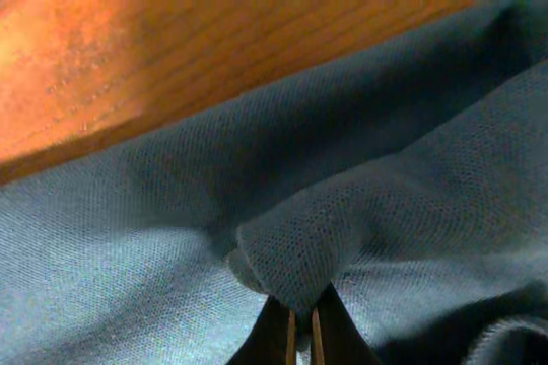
The gripper-frame move from the fingertips to the blue fabric at (409, 175) is 3.2 cm to the right, 3.3 cm up and 1.6 cm forward.
